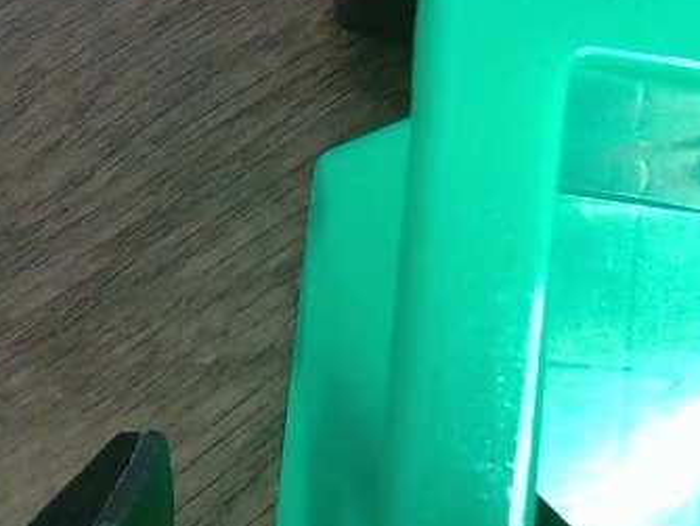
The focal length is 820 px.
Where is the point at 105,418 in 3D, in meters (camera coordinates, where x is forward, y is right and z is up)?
(0.127, -0.038, -0.024)

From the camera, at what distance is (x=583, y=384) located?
0.143 meters

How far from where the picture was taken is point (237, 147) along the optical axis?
131 mm

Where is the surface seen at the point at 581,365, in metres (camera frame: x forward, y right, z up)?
(0.143, 0.039, -0.017)

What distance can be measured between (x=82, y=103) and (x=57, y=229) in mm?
20

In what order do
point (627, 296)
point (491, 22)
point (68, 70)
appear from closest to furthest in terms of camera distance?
1. point (491, 22)
2. point (68, 70)
3. point (627, 296)

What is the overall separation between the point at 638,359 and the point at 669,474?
21mm

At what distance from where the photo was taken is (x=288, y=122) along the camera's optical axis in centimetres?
13.2

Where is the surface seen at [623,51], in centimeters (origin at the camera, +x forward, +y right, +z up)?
(6.0, 2.0, 1.5)

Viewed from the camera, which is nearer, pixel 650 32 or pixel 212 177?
pixel 650 32

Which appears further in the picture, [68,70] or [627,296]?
[627,296]

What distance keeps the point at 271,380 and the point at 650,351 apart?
66 millimetres

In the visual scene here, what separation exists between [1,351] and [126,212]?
0.028 m

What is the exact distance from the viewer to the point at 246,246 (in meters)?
0.132

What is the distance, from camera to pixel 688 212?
0.479 feet

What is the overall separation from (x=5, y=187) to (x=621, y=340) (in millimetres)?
104

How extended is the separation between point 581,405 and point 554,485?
0.045ft

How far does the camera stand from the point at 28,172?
0.401 feet

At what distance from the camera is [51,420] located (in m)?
0.125

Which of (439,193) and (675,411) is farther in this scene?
(675,411)

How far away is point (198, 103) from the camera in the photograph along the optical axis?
0.129m

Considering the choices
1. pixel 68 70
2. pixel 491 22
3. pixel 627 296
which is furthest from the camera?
pixel 627 296

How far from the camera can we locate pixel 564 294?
14.1cm
